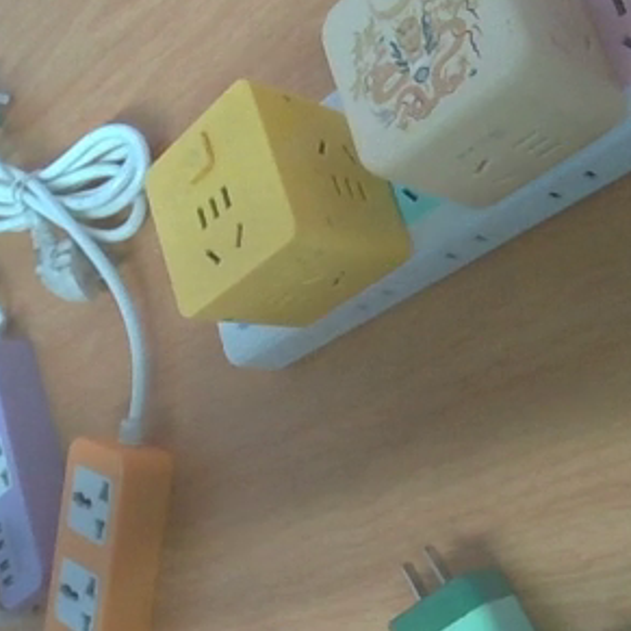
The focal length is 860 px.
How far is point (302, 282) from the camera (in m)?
0.284
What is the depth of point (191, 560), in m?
0.418
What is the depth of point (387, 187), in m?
0.294
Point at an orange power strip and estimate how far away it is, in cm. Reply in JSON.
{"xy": [116, 488], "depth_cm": 41.1}
